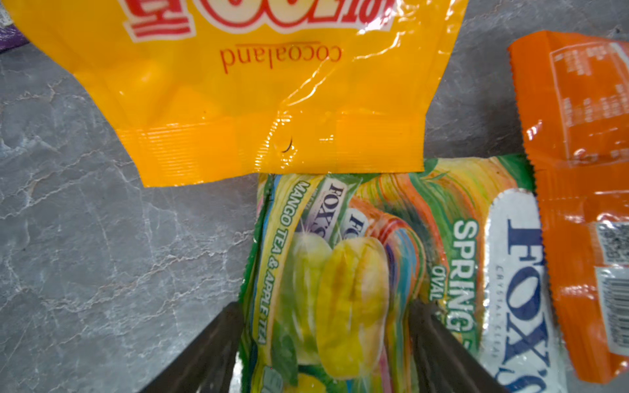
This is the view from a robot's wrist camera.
[INFO] side offset from the fingertips to the green packet at column 363, row 243: 0.7 inches to the right
[INFO] range to the half-cropped orange plastic packet at column 571, row 70 from gripper tips: 5.5 inches
[INFO] gripper line to the green packet at column 363, row 243, vertical (wrist cam): 1.1 inches up
[INFO] jaw tips to the green packet at column 363, row 243 forward along the gripper's pointing direction: 0.4 inches
